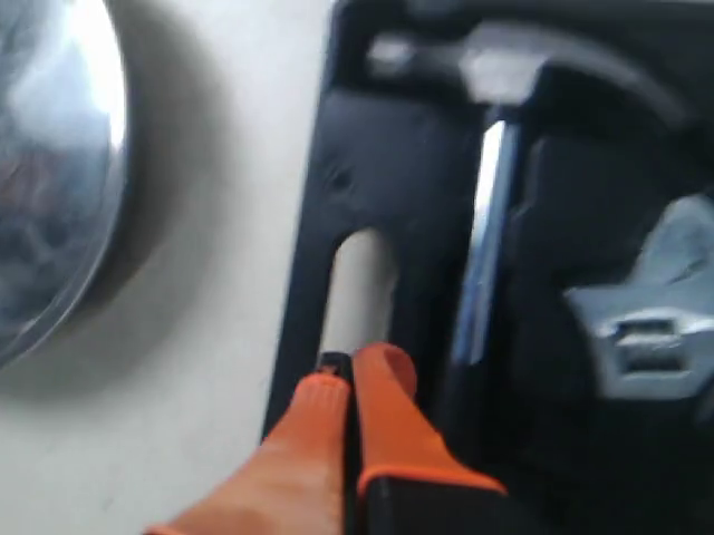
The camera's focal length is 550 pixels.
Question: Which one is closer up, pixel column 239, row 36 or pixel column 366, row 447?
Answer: Pixel column 366, row 447

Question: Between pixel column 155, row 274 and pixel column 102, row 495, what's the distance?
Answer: 0.096 m

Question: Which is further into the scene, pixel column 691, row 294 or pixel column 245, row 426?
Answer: Pixel column 245, row 426

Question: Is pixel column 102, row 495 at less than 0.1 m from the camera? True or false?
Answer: False

